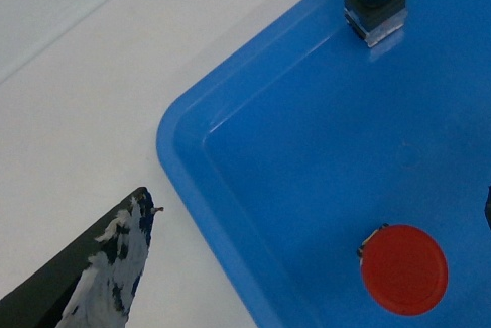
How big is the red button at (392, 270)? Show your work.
Real size ≈ 3.7 cm
Endpoints: (361, 273), (447, 267)
Size in the image = √((447 − 361)² + (273 − 267)²) = 86 px
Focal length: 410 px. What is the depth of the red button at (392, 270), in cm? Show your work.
Distance = focal length × real size / size in the image = 410 × 3.7 / 86 = 17.6 cm
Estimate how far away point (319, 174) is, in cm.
27.8
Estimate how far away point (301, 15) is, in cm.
28.7
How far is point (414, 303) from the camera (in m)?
0.18
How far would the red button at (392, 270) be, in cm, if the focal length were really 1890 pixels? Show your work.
Distance = focal length × real size / size in the image = 1890 × 3.7 / 86 = 81.3 cm
